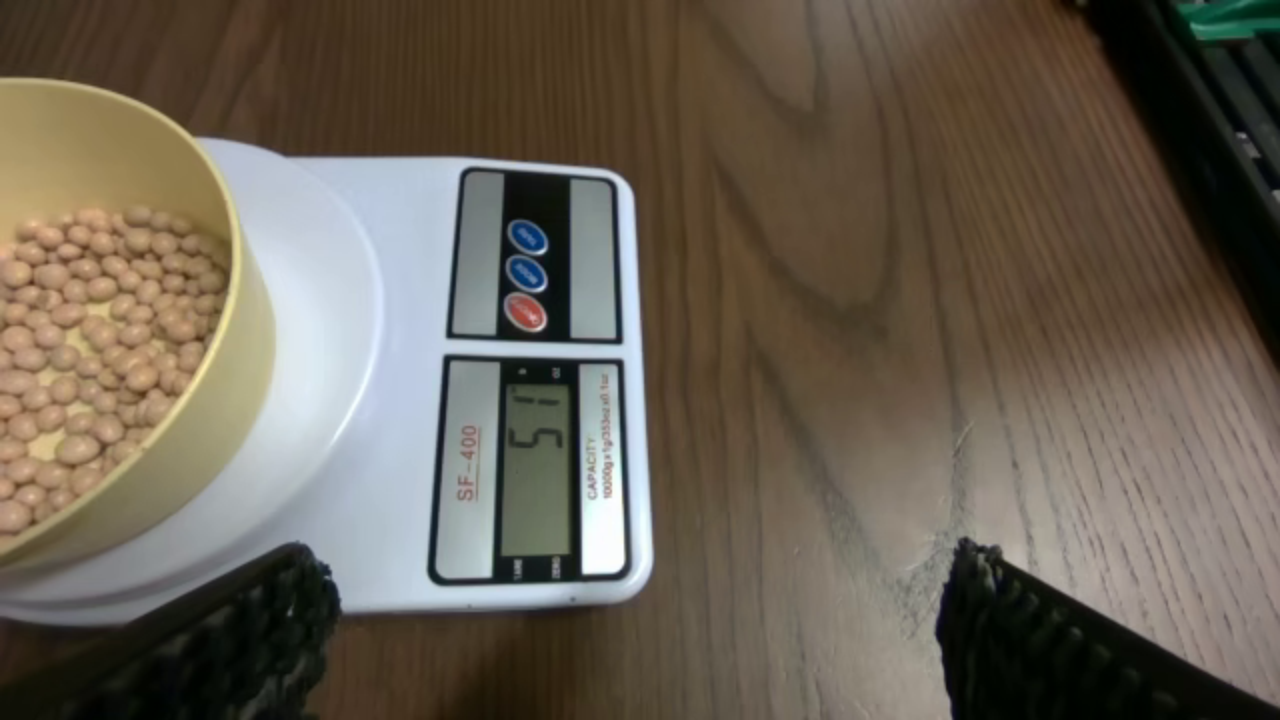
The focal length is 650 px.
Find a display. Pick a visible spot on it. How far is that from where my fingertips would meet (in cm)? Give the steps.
Where the fingertips would meet: pixel (637, 590), depth ≈ 9.5 cm
Display: pixel (535, 439), depth ≈ 19.6 cm
Ahead = object depth - fingertip depth = 19.6 - 9.5 = 10.1 cm
Right of the fingertips ≈ -3.2 cm
Down from the fingertips ≈ -1.0 cm
Distance = sqrt(ahead^2 + right^2 + down^2) = sqrt(10.1^2 + (-3.2)^2 + (-1.0)^2) = 10.6 cm
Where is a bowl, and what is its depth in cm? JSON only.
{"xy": [95, 153], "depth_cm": 18.2}
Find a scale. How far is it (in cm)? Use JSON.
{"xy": [443, 459], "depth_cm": 18.8}
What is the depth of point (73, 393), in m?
0.163
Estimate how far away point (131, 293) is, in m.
0.183
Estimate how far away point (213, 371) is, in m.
0.137
